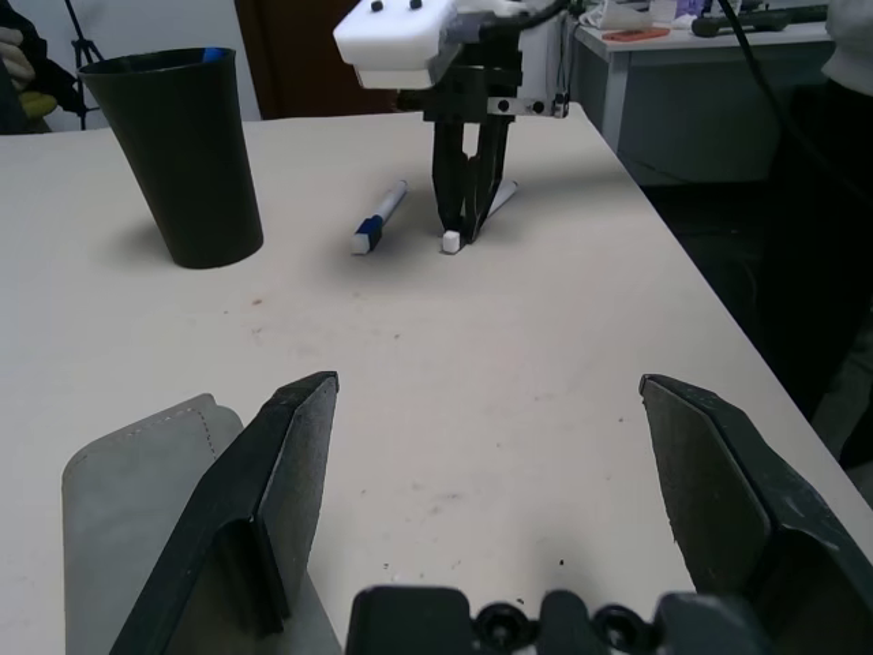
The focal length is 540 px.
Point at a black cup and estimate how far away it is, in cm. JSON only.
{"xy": [168, 103], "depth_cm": 27.3}
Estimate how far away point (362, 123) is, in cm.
59.9
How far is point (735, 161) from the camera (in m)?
2.013
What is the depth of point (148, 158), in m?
0.292
